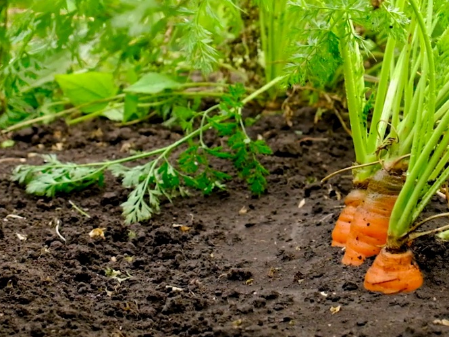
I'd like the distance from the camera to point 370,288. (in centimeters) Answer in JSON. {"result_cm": 68.3}
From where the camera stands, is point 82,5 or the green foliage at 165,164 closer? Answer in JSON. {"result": "point 82,5"}
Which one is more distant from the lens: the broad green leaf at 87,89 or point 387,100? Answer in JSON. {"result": "broad green leaf at 87,89"}
